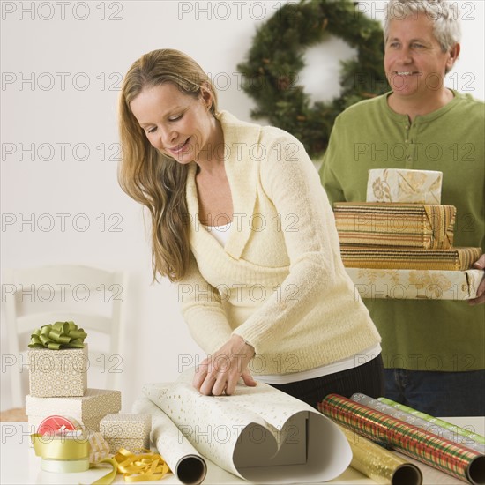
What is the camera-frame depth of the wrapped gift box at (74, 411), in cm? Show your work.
Edge pixels: (25, 411), (121, 409)
Actual size across the line of sight: about 16.4 cm
Apparent size = sqrt((121 - 25)^2 + (411 - 409)^2) = 96 px
Focal length: about 1770 px
Depth = focal length * actual size / apparent size = 1770 * 16.4 / 96 = 302.4 cm
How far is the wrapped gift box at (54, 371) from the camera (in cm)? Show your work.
Edge pixels: (28, 371), (87, 371)
Actual size across the line of sight: about 10.2 cm
Apparent size = 87 - 28 = 59 px
Depth = focal length * actual size / apparent size = 1770 * 10.2 / 59 = 306.0 cm
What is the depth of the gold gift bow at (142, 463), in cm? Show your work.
Edge pixels: (116, 467), (169, 467)
Actual size across the line of sight: about 8.6 cm
Apparent size = 169 - 116 = 53 px
Depth = focal length * actual size / apparent size = 1770 * 8.6 / 53 = 287.2 cm
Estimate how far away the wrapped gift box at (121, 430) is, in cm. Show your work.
Edge pixels: (99, 430), (150, 430)
Actual size across the line of sight: about 8.6 cm
Apparent size = 150 - 99 = 51 px
Depth = focal length * actual size / apparent size = 1770 * 8.6 / 51 = 298.5 cm
